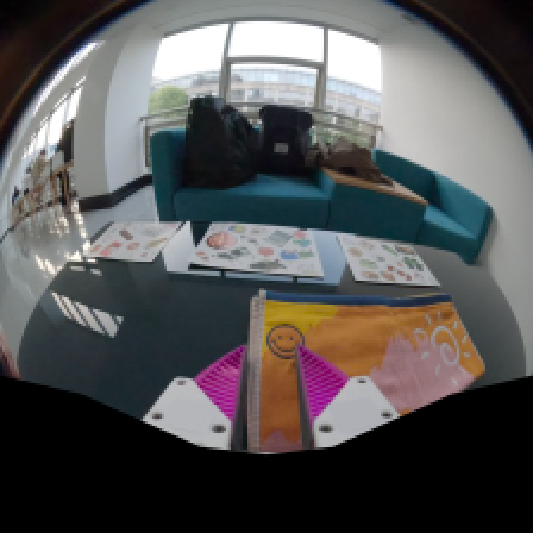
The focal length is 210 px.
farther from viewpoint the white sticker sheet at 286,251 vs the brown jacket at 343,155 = brown jacket
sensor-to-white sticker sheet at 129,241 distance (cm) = 35.3
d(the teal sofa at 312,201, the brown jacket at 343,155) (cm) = 25.3
